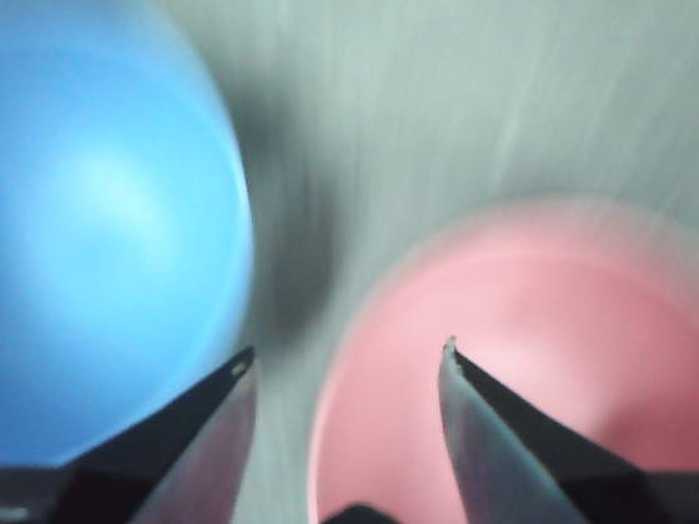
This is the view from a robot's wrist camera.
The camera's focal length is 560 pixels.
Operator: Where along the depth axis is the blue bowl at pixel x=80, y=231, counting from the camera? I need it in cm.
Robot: Along the camera's viewing axis, the blue bowl at pixel x=80, y=231 is 23.3 centimetres out.
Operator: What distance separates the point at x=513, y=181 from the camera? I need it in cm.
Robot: Along the camera's viewing axis, the point at x=513, y=181 is 24.0 centimetres out.
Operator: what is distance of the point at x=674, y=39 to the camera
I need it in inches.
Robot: The camera sees the point at x=674, y=39 at a depth of 9.8 inches.
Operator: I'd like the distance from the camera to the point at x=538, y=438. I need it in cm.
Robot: From where the picture was taken, the point at x=538, y=438 is about 9.0 centimetres away.
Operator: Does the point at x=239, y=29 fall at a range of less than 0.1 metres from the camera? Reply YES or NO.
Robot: NO
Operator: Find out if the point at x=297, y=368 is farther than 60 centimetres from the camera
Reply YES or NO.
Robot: NO
